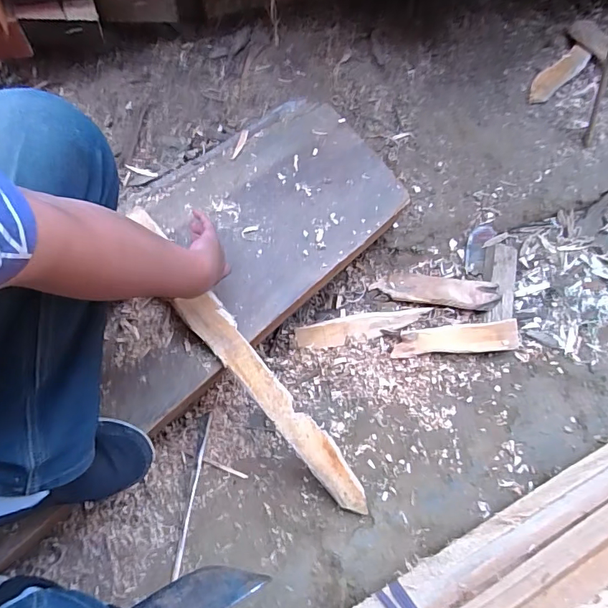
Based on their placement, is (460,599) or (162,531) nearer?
(460,599)

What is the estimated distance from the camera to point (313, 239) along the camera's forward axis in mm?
716

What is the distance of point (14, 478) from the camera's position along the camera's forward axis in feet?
1.448

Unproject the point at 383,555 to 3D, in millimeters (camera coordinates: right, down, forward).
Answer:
(127, 403, 679)

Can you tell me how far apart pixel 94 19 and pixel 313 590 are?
3.227ft

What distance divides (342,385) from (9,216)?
2.249ft

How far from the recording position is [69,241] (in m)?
0.301

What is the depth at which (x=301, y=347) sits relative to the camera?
84.1 cm

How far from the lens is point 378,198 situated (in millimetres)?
756

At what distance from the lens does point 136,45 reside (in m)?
0.821

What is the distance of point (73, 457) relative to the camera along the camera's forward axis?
47.9cm

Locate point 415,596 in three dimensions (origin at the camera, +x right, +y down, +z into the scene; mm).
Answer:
(145, 382, 554)

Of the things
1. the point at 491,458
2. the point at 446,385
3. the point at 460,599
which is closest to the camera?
the point at 460,599

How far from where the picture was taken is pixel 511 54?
0.971 m

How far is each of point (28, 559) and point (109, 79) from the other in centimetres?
85.1

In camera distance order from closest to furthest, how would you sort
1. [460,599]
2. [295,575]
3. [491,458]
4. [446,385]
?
[460,599] < [295,575] < [491,458] < [446,385]

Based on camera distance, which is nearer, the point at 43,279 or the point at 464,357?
the point at 43,279

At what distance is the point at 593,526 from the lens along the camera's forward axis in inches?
22.22

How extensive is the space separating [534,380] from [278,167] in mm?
646

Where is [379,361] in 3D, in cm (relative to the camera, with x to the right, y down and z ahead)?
(15.2, 11.6, 85.8)

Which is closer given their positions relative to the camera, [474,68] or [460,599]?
[460,599]

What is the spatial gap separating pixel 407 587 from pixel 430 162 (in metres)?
0.763

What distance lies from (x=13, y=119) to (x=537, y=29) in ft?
3.724
